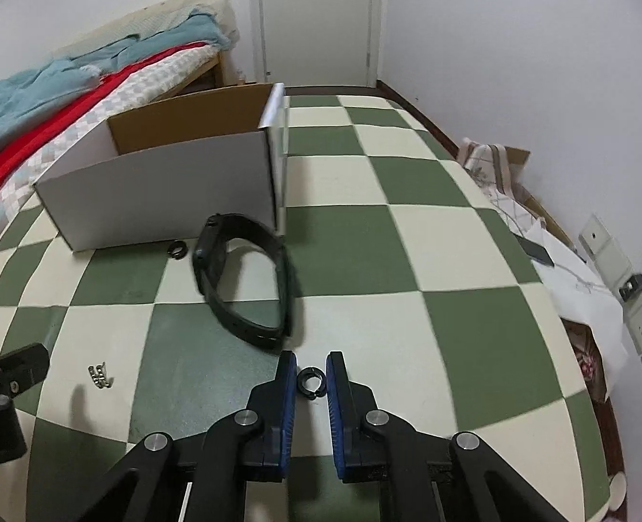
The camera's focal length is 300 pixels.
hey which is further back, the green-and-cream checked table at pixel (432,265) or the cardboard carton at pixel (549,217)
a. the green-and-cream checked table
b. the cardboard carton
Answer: b
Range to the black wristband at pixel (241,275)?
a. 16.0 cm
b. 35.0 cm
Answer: a
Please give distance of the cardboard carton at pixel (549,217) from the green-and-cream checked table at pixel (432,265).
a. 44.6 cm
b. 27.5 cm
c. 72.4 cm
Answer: c
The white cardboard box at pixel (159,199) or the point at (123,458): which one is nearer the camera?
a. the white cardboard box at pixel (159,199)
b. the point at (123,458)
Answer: b
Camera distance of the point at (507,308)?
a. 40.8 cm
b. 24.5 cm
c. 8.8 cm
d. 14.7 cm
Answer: d
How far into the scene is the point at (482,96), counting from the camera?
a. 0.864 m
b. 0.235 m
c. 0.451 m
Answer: a
